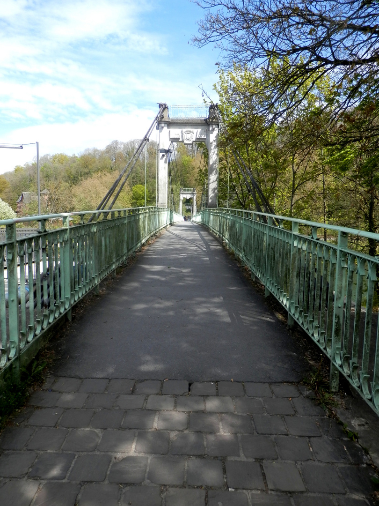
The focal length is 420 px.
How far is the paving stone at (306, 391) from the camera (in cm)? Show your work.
Edge pixels: (297, 386), (315, 397)
Physical size: about 14.5 cm
Size in pixels = sqrt((315 - 297)^2 + (397 - 386)^2) = 21 px
Distance from the camera = focal length * physical size / size in pixels = 420 * 14.5 / 21 = 290.0 cm
